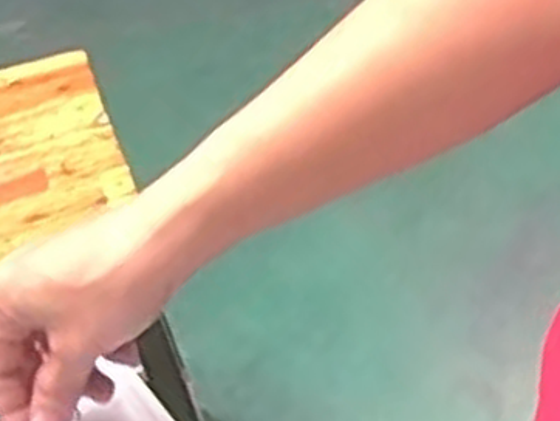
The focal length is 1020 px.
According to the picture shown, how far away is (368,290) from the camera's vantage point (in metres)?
1.704

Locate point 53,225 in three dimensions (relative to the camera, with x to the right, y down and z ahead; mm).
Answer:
(-189, 12, 891)

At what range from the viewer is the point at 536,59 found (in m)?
0.404

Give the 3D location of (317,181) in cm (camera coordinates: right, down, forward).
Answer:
(1.6, -1.2, 42.9)

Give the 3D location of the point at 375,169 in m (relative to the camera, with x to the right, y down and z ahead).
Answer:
(0.041, -0.017, 0.434)

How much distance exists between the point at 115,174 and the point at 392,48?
55.3 centimetres

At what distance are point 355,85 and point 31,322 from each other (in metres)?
0.168

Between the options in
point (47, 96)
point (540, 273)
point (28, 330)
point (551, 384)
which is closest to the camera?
point (551, 384)

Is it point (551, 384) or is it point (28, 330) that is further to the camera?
point (28, 330)

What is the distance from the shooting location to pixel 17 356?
462mm

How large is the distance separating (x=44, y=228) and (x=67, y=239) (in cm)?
46.4

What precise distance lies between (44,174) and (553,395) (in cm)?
64.3

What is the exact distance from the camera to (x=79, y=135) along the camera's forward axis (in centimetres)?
97.4

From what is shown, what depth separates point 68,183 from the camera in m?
0.921

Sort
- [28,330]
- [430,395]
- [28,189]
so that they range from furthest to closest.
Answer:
1. [430,395]
2. [28,189]
3. [28,330]

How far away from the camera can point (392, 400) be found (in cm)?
155.3

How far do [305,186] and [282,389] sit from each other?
1217 mm

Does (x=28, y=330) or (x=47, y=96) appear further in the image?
(x=47, y=96)

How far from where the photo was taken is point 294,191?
16.89 inches

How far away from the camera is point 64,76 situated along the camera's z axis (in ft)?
3.407

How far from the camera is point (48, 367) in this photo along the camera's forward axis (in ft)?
1.478

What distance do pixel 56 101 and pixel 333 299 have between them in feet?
2.586
